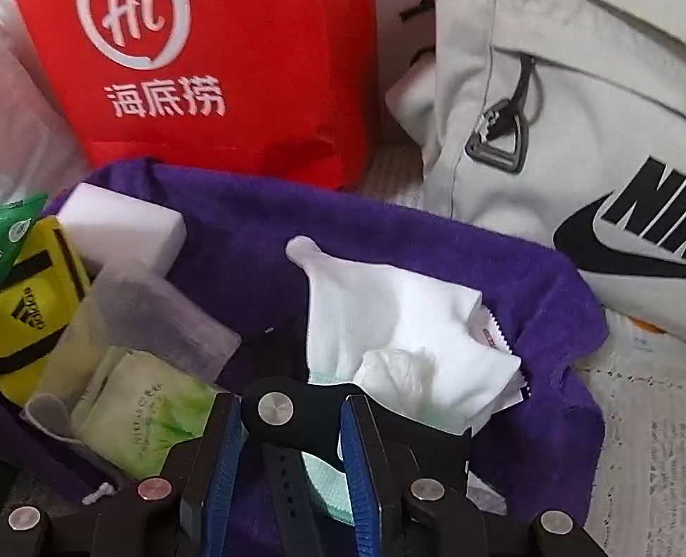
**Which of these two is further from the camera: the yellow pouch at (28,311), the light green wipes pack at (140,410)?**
That's the yellow pouch.

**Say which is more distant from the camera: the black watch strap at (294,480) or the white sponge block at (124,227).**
Looks like the white sponge block.

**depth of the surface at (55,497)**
Maybe 0.168 metres.

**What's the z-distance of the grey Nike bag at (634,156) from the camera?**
Estimated at 0.174 metres.

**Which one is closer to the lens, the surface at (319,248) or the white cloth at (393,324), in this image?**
I'd say the white cloth at (393,324).

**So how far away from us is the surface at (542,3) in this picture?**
Depth: 0.174 metres.

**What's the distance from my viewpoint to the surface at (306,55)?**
0.205 metres from the camera.

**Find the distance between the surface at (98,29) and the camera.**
That's 0.207 metres.

